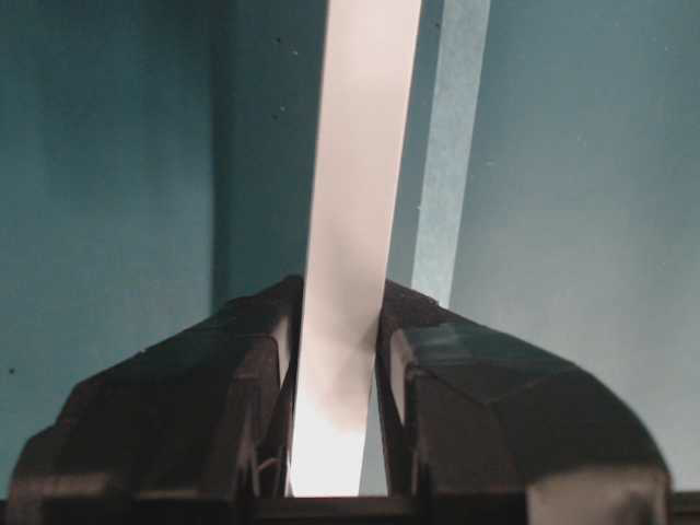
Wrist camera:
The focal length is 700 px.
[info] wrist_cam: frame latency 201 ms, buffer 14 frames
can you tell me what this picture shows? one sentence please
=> a dark two-fingered gripper has a long pale pinkish strip between its fingers, above a teal surface with a lighter stripe running along it.
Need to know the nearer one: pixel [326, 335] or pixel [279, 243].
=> pixel [326, 335]
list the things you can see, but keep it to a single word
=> strips
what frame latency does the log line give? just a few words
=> 201 ms
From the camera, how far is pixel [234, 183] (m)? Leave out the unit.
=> 0.199
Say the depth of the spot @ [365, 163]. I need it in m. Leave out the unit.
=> 0.126
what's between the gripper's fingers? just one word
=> strip
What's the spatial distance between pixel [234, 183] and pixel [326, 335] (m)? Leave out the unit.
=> 0.078
